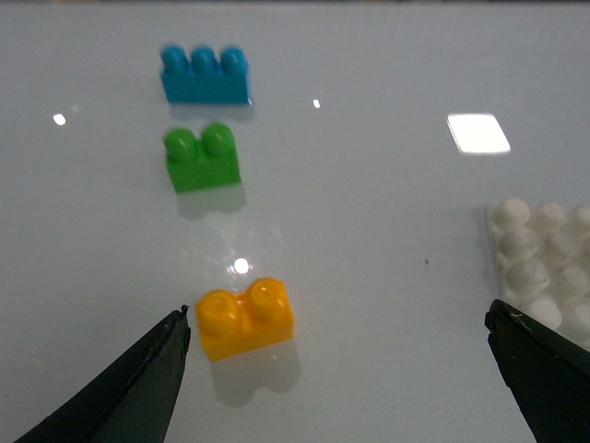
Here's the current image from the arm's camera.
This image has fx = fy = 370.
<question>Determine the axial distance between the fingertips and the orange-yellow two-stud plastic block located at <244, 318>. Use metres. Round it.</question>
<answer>Roughly 0.10 m ahead of the tips.</answer>
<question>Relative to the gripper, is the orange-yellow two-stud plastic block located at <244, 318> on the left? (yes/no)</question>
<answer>Yes.</answer>
